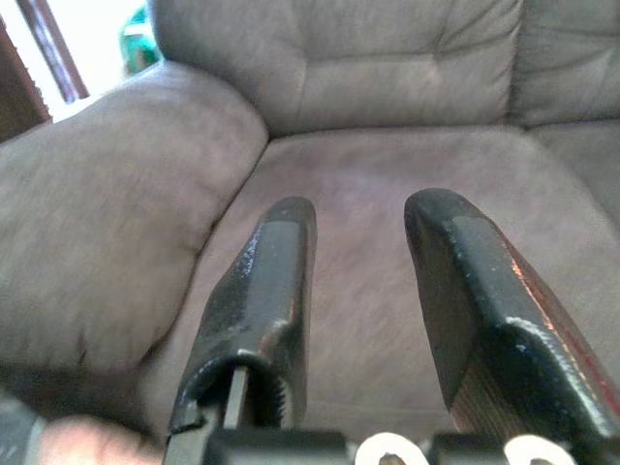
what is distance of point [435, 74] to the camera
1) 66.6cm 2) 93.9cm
1

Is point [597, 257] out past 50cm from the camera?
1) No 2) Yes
1

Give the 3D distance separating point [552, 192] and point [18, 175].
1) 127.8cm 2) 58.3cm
2

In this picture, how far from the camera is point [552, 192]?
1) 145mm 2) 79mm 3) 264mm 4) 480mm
4

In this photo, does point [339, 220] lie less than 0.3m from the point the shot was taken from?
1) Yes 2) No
2

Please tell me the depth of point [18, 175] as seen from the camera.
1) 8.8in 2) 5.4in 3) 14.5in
3

